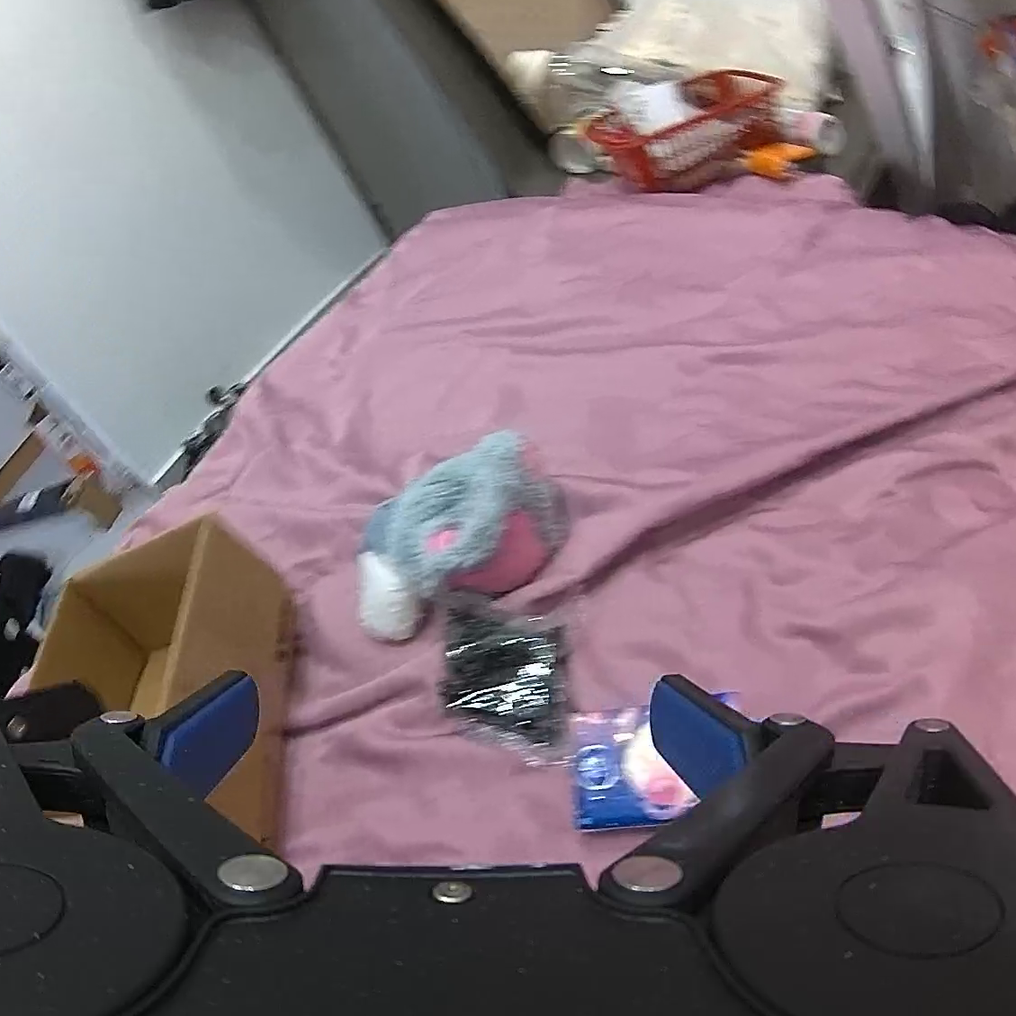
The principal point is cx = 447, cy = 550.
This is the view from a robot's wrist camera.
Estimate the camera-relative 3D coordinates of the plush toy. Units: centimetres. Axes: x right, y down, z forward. [1.3, 0.3, 32.0]
